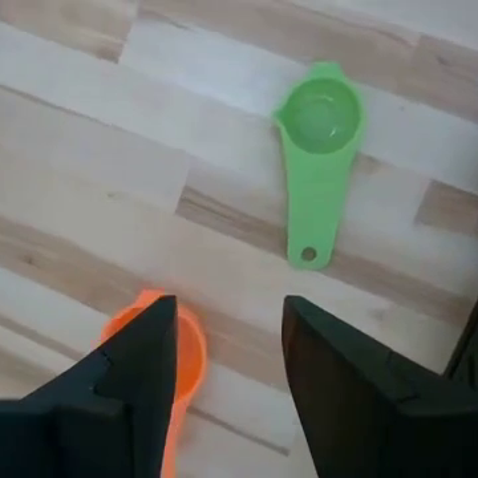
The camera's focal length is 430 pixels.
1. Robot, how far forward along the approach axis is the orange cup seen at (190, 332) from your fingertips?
15 cm
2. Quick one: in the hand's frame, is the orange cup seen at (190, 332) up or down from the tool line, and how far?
Down 10 cm
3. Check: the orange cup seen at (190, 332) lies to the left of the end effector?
Yes
